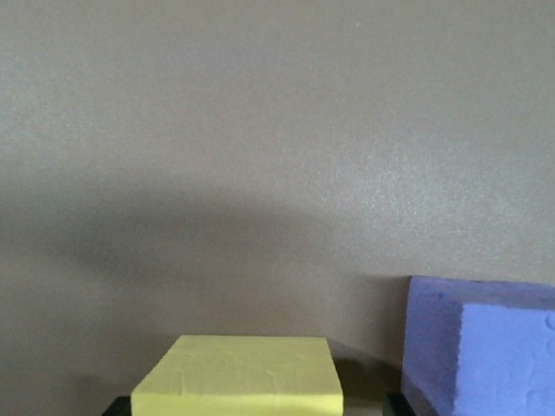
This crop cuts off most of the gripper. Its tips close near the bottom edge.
The purple block at (515, 367) lies to the gripper's right.
From the lens, the yellow block at (237, 414) is about 11.9 cm away.
The off-center distance of the yellow block at (237, 414) from the gripper centerline is 0.4 cm left.
